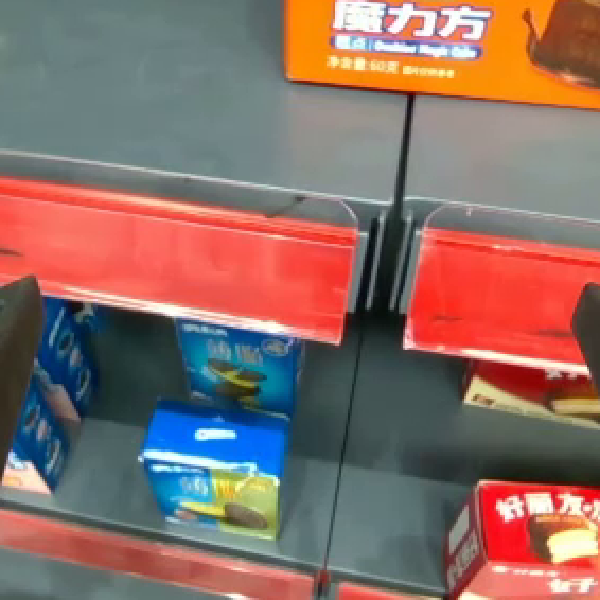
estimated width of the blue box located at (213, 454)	9.7 centimetres
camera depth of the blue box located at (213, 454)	47.8 centimetres
